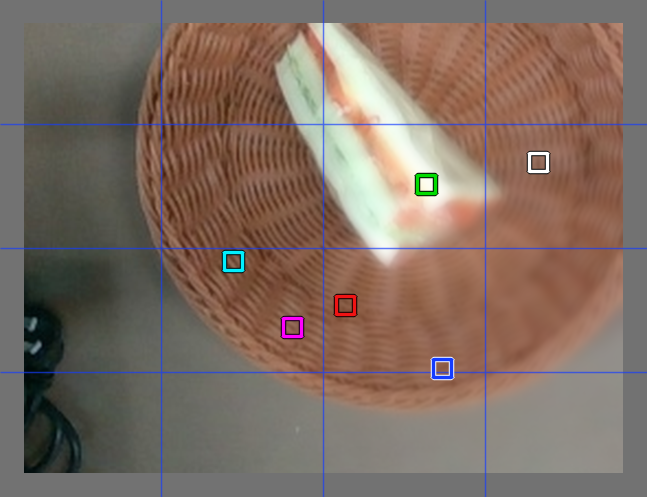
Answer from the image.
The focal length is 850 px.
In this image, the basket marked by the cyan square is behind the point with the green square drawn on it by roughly 10 centimetres.
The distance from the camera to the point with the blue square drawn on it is 51 centimetres.
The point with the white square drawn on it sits 49 centimetres from the camera.
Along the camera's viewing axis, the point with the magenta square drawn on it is 52 centimetres out.
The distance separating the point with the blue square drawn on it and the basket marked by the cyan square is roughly 14 centimetres.
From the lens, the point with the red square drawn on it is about 53 centimetres away.
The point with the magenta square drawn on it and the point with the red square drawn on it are 3 centimetres apart.
